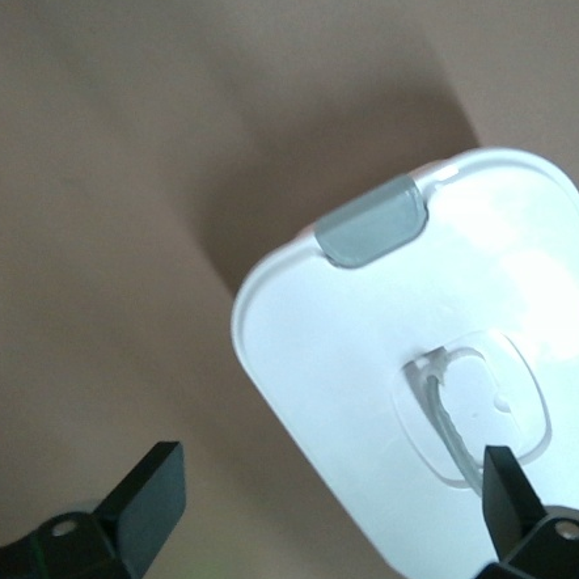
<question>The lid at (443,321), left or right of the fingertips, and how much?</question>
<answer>My estimate is 2.3 inches right.</answer>
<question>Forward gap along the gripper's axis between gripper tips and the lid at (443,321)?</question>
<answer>About 6.2 inches along the axis.</answer>
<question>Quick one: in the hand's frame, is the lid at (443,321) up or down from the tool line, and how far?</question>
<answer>It's 1.0 inches up.</answer>
